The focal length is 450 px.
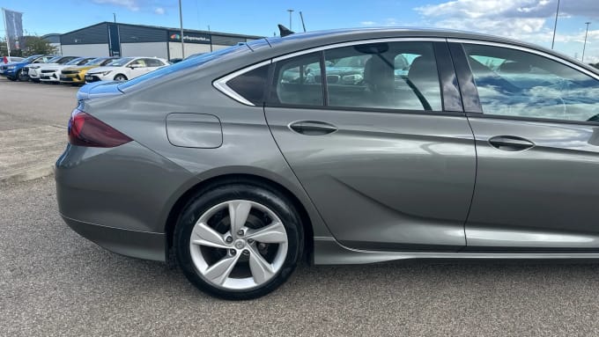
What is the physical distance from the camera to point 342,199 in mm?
2496

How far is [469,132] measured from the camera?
8.16ft

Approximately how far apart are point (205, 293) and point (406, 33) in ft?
6.30

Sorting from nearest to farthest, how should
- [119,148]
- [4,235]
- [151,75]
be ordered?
[119,148] → [151,75] → [4,235]

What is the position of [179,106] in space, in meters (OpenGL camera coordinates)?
(-0.66, 0.34, -2.45)

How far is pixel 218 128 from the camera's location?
2.41 m

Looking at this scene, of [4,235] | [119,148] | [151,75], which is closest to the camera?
[119,148]

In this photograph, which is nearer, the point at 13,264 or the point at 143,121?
the point at 143,121

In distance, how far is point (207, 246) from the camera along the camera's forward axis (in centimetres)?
256

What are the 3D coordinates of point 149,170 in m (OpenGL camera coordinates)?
(-0.80, -0.01, -2.38)

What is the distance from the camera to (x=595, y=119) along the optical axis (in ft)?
8.63

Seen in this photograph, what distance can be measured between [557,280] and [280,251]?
1.83 m

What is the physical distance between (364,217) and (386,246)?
9.2 inches

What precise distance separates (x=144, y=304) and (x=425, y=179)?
1743 mm

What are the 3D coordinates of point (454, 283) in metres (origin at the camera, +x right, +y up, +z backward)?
(0.99, -0.73, -2.86)

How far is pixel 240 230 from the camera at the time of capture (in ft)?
8.19

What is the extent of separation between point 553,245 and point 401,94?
1.28 meters

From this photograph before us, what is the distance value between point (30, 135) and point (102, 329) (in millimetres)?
6000

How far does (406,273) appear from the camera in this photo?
300 cm

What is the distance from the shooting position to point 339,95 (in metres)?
2.56

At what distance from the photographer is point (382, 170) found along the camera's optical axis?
246 cm

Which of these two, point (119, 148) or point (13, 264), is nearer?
point (119, 148)
